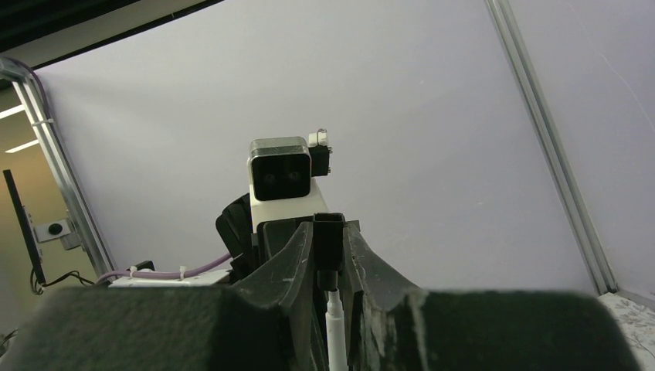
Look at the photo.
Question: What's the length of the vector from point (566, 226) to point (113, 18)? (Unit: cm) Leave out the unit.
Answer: 208

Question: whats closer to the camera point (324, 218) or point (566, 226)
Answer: point (324, 218)

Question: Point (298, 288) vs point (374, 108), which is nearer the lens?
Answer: point (298, 288)

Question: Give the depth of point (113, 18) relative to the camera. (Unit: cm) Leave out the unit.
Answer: 165

